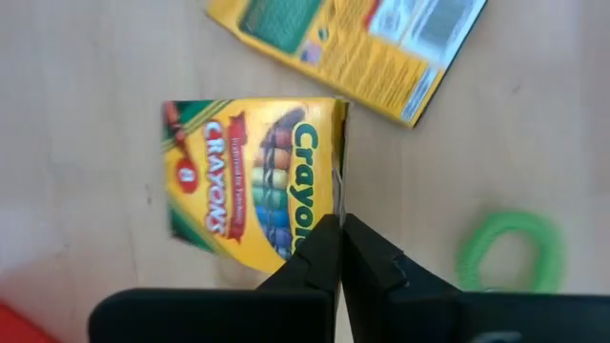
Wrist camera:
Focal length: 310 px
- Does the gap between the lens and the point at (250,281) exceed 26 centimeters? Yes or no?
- no
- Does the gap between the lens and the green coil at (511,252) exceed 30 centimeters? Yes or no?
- no
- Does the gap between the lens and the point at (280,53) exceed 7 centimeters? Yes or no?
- yes
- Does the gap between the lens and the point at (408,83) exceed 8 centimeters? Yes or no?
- yes
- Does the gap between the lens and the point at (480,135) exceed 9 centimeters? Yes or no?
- yes
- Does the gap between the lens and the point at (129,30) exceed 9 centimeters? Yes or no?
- yes
